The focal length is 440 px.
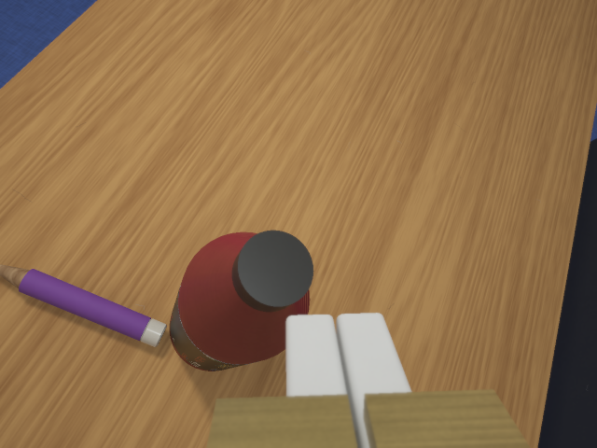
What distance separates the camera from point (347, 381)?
8.4 cm

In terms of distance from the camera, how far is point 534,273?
43.6 cm

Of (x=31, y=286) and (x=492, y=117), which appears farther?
(x=492, y=117)

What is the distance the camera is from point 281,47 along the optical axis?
17.07 inches

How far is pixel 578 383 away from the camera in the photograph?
2.067 ft

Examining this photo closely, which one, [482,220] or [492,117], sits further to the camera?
[492,117]

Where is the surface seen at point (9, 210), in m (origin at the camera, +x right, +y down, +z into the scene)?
(-0.203, -0.010, 0.307)

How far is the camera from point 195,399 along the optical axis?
0.303m

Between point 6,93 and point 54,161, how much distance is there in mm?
66

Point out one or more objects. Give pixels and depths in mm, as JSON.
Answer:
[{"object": "marker", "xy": [85, 304], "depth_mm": 287}, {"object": "bottle", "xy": [225, 315], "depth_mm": 185}]

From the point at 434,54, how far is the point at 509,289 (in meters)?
0.274

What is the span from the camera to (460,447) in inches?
2.38

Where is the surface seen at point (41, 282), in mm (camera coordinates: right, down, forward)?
(-167, 38, 283)

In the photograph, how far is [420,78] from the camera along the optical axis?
479 millimetres

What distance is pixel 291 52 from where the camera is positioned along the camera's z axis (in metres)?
0.435

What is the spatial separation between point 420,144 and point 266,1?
216mm

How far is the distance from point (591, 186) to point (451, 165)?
0.553 m

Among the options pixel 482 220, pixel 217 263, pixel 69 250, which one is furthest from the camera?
pixel 482 220
